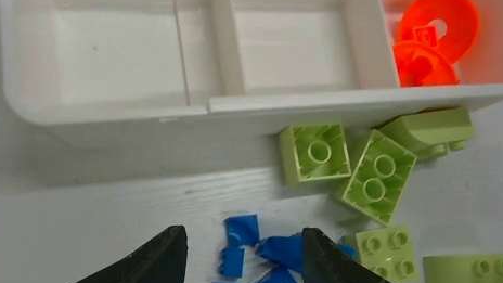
If the square green lego at (312,149) is towed to the left on screen, is it being pulled toward the lime green brick at (462,282)? Return JSON. -> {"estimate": "no"}
A curtain drawn sideways across the camera's view hides the lime green brick at (462,282) sooner than the square green lego at (312,149). Was it drawn from the left or right? Return JSON. -> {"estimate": "right"}
